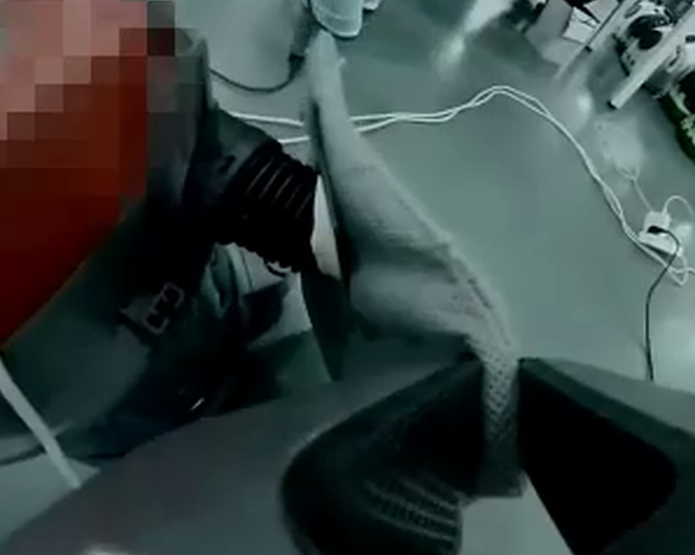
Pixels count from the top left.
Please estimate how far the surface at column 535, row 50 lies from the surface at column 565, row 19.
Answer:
8.5 inches.
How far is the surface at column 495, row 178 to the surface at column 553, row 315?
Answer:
13.6 inches.
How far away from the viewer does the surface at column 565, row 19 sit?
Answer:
37.0 inches.
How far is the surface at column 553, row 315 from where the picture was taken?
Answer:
24.1 inches.
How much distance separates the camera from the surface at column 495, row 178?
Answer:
29.1 inches.
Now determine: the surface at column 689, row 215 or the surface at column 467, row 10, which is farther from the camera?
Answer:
The surface at column 467, row 10.
